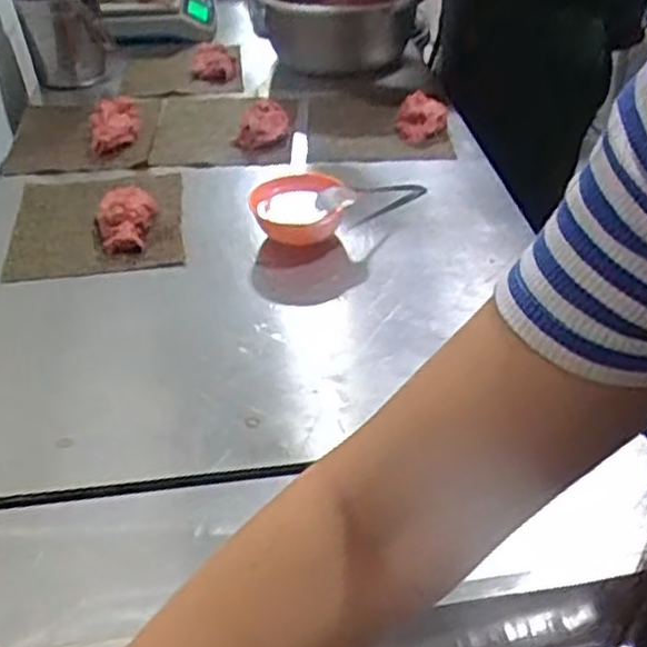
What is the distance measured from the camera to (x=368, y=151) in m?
0.994

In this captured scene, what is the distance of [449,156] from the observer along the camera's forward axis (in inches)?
38.95

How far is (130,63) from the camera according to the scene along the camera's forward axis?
4.013ft

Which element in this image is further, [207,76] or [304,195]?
[207,76]

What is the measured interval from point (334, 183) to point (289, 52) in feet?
1.218

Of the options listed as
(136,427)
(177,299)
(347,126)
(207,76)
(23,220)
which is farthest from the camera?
(207,76)

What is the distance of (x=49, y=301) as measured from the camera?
30.73 inches

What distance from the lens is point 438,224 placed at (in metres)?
0.869

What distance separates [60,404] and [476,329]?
0.455m

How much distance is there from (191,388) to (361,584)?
15.60 inches

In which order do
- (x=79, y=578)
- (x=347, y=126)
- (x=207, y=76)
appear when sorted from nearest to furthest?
(x=79, y=578) < (x=347, y=126) < (x=207, y=76)

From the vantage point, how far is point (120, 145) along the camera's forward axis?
100.2cm

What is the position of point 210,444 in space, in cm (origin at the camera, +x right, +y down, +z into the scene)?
(-8.8, 9.4, 63.0)

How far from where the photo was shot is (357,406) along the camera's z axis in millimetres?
659

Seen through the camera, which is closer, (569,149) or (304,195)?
(304,195)

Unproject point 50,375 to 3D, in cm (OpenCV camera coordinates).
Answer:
(-23.6, 4.5, 69.8)

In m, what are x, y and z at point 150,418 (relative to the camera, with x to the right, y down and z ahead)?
(-0.139, 0.076, 0.650)

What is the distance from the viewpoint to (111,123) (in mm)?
1008

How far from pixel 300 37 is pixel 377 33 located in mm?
113

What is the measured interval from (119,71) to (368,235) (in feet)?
1.927

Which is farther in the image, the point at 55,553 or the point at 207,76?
the point at 207,76

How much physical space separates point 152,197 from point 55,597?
1.547 feet

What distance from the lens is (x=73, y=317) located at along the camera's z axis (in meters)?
0.760
